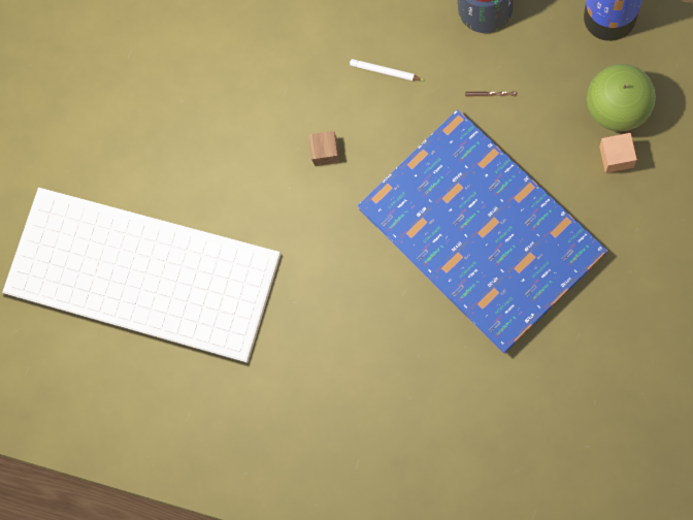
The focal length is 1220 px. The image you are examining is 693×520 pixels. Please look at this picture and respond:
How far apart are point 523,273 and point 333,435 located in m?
0.275

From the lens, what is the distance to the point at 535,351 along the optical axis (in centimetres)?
134.3

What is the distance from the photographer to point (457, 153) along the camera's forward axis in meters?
1.380

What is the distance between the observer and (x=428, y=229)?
4.482ft

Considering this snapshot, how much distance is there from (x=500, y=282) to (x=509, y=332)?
0.057 metres

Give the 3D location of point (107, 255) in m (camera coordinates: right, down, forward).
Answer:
(-0.275, -0.005, 1.405)

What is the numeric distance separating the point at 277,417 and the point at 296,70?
40.7cm

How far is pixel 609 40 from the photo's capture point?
140.3 centimetres

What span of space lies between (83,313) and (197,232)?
0.160 meters

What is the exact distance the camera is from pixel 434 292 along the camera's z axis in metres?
1.369

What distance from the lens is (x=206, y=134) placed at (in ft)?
4.721

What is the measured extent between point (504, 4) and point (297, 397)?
49.5 cm

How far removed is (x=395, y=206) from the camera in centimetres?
137.6

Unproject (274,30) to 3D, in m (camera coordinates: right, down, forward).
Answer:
(-0.085, -0.273, 1.455)

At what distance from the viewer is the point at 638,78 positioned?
4.347 feet

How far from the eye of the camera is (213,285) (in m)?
1.383

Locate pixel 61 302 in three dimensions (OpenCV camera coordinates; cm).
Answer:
(-32.8, 4.9, 140.4)

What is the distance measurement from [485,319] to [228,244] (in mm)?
304
